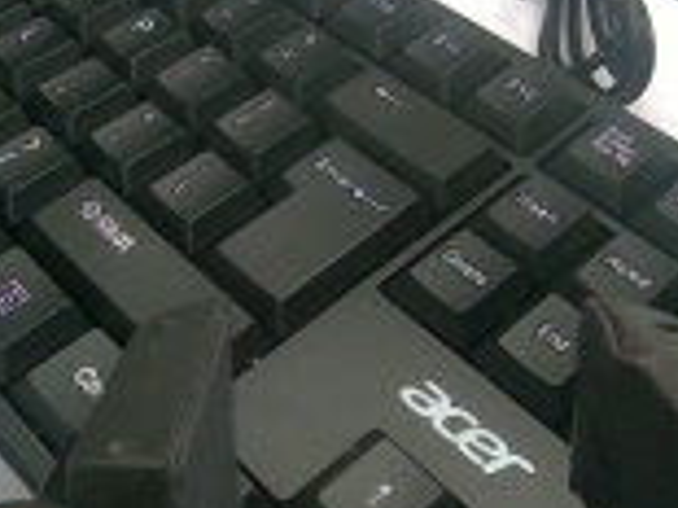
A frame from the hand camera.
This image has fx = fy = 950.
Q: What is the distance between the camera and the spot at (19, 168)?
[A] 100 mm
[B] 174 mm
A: B
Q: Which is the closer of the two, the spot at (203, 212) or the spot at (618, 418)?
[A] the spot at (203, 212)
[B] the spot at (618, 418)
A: B
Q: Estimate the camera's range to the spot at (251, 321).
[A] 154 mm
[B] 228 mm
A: A
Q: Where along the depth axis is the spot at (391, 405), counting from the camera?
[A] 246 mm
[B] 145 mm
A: B
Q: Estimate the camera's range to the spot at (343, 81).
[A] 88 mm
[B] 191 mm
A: B
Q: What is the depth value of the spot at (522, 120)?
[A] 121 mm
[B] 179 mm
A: B
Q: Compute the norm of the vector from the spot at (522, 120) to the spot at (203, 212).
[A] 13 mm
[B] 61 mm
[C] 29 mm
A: B
